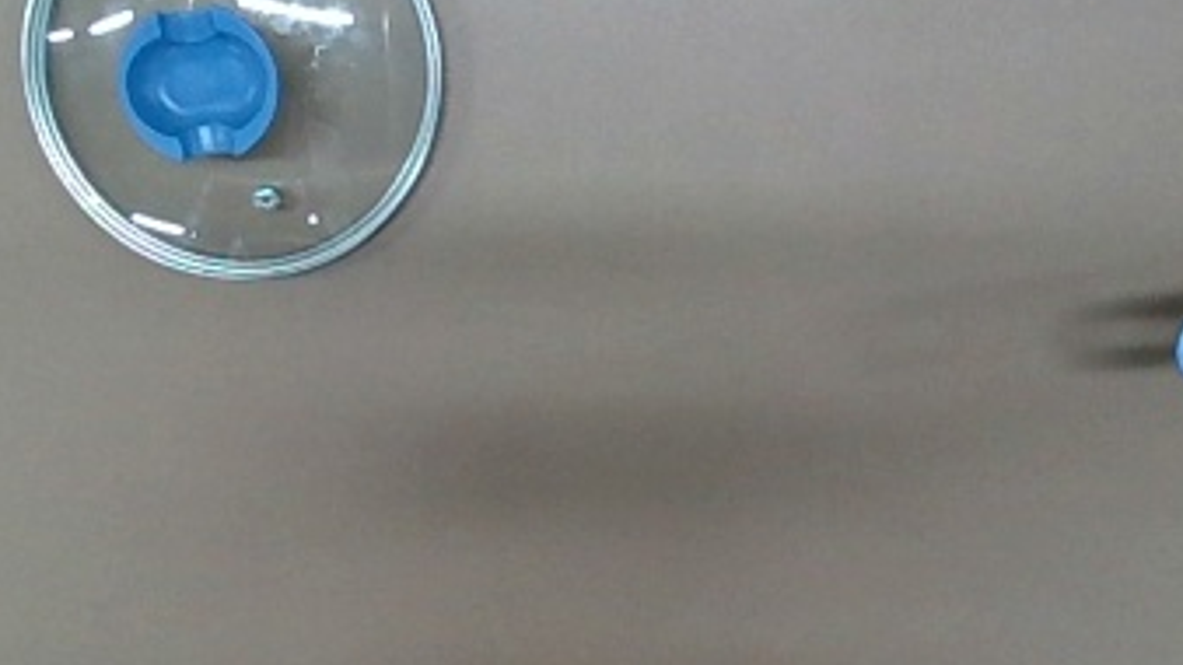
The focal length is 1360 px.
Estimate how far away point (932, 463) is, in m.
0.577
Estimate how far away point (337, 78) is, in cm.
54.9
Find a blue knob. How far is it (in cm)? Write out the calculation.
Pixel: (201, 78)
Edges: (120, 89), (277, 78)
Apparent span = √((277 - 120)² + (89 - 78)²) = 157 px
Physical span ≈ 5.9 cm
Distance from the camera = focal length · physical span / apparent span = 1360 · 5.9 / 157 = 51.1 cm
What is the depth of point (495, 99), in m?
0.552
